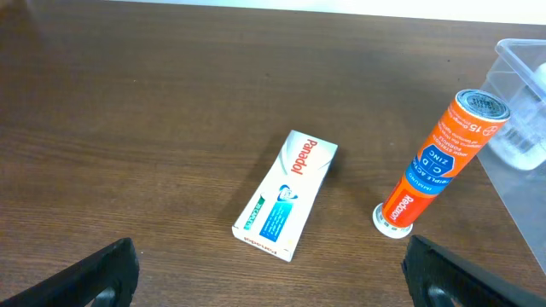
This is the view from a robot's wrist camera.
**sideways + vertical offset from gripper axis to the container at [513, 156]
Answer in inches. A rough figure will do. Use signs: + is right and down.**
(9, 2)

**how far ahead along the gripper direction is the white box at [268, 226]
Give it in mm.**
97

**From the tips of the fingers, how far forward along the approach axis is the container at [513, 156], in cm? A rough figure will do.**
16

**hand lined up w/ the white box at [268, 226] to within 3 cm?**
no

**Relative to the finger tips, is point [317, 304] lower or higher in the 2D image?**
lower

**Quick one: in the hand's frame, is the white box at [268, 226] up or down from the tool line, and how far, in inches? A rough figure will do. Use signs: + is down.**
3

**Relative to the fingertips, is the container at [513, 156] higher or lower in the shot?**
higher

